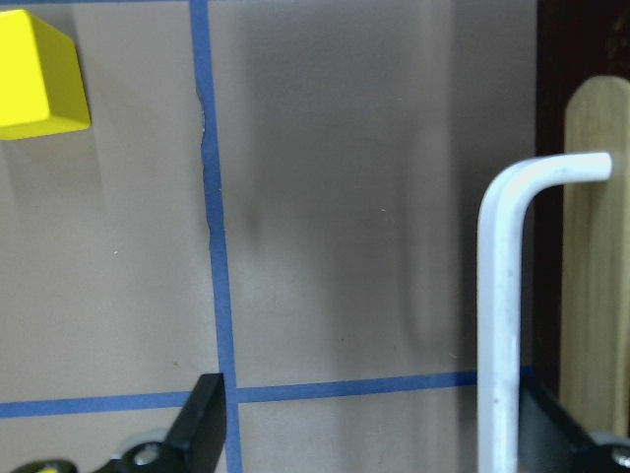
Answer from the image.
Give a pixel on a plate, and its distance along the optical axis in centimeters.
I don't see the plate anywhere in the frame.
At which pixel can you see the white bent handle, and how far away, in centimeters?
[499, 295], 15.3 cm
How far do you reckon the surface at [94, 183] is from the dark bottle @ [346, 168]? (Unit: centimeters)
The camera can't see the dark bottle from here.
